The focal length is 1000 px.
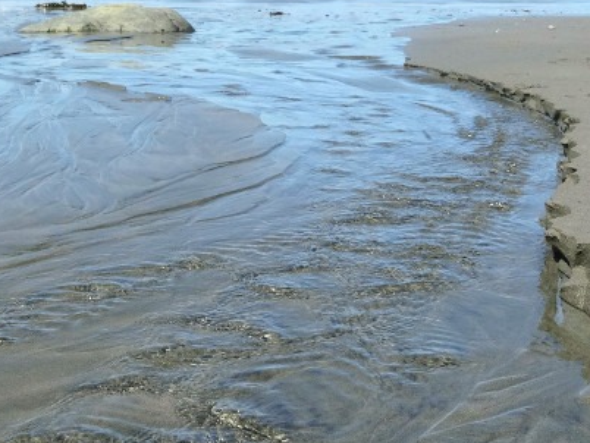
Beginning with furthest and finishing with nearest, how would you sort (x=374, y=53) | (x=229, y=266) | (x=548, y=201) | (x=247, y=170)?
(x=374, y=53) > (x=247, y=170) > (x=548, y=201) > (x=229, y=266)

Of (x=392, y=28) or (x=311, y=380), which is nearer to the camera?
(x=311, y=380)

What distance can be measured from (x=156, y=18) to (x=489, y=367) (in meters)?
10.9

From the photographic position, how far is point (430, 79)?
9.20 m

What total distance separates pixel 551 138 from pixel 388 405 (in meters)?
4.25

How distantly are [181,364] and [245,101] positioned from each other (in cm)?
496

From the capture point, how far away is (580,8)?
1849 centimetres

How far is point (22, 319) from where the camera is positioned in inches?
131

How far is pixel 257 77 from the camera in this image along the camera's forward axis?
914 cm

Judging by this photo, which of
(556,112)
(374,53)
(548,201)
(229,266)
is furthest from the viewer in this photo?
(374,53)

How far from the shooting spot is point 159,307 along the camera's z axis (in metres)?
3.48

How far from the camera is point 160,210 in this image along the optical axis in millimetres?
4785

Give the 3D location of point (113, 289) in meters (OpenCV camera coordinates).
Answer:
(-0.67, 0.25, 3.64)

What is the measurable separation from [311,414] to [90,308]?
1.05 metres

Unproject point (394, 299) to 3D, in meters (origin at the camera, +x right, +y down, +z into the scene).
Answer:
(0.34, 0.28, 3.64)

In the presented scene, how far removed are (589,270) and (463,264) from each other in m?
0.51

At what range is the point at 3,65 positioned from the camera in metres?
9.82

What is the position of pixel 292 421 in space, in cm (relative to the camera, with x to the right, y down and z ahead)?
(-1, 53, 270)

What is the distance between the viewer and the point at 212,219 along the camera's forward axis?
4.63m

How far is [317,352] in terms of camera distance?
10.3 ft

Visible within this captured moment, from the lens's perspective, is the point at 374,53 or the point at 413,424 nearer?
the point at 413,424

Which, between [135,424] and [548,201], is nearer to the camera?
[135,424]

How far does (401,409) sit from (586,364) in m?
0.71
